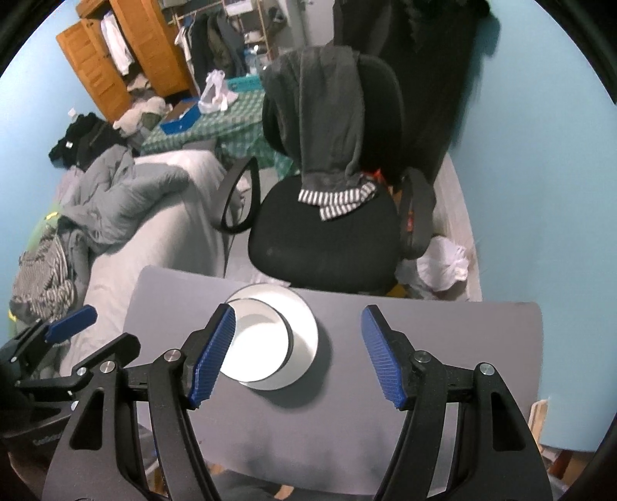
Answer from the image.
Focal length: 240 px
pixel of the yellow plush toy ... Can't see any yellow plush toy
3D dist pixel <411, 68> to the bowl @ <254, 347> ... 92.2 cm
